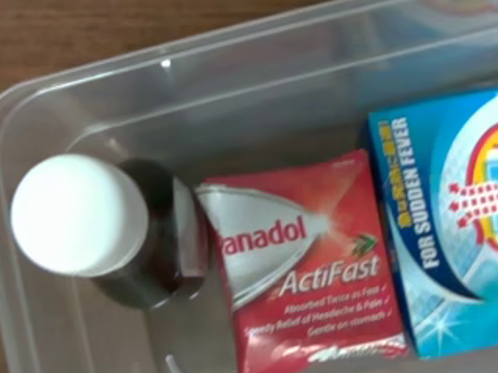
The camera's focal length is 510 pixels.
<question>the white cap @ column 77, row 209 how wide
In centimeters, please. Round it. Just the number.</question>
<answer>3</answer>
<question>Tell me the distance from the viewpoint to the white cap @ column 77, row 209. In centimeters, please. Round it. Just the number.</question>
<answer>12</answer>
